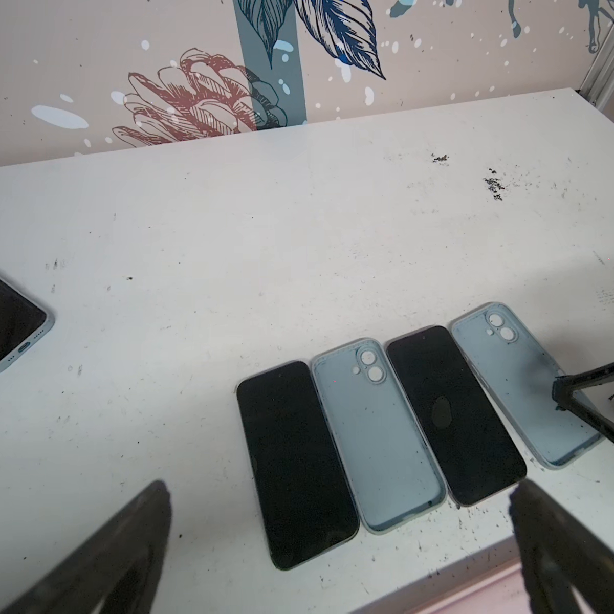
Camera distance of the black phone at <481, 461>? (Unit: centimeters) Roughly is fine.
About 30 centimeters from the camera.
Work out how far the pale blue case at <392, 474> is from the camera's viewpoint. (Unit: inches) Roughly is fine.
12 inches from the camera.
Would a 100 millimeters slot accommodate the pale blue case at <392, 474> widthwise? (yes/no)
Yes
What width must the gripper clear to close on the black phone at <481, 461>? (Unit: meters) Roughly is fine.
Just about 0.07 meters.
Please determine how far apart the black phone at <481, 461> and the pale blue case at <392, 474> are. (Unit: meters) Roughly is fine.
About 0.08 meters, straight-line.
